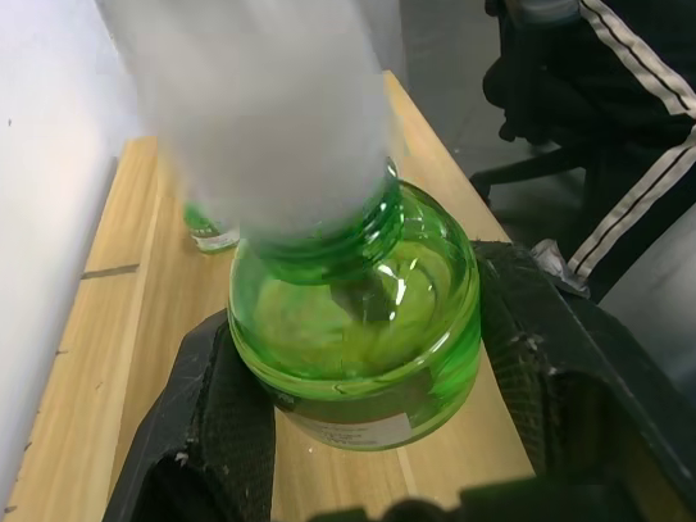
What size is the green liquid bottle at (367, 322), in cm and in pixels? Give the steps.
Actual size ≈ 3.8 cm
Edge pixels: (255, 372), (478, 273)
Apparent size = √((478 − 255)² + (372 − 273)²) = 244 px
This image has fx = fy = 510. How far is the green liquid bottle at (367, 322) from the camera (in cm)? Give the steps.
Depth = focal length × actual size / apparent size = 510 × 3.8 / 244 = 7.9 cm
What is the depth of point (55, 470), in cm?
26.5
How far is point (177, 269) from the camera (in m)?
0.352
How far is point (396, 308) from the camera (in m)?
0.074
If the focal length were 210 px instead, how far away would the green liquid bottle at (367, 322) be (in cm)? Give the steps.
Depth = focal length × actual size / apparent size = 210 × 3.8 / 244 = 3.3 cm
